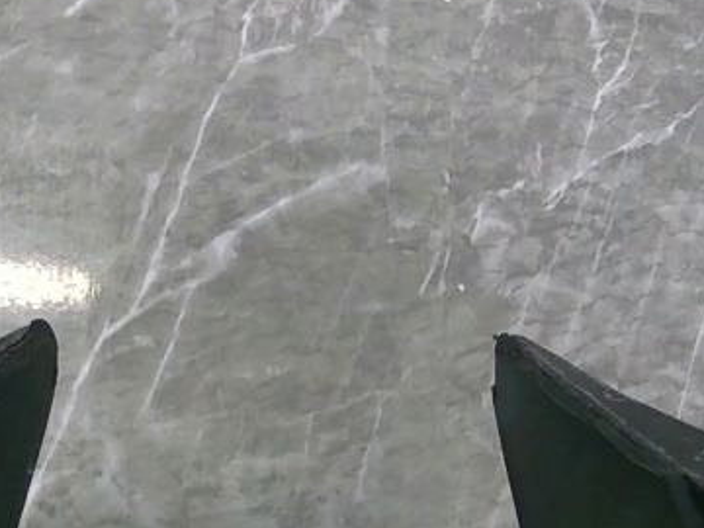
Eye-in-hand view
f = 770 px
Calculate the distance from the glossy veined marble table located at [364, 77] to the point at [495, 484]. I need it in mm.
roughly 211 mm
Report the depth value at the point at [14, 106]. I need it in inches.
roughly 13.0 in
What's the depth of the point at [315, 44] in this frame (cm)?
roughly 38.4 cm
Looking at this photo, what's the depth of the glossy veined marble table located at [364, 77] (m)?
roughly 0.389 m
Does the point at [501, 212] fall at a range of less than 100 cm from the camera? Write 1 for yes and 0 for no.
1
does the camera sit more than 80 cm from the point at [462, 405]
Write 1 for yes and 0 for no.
0
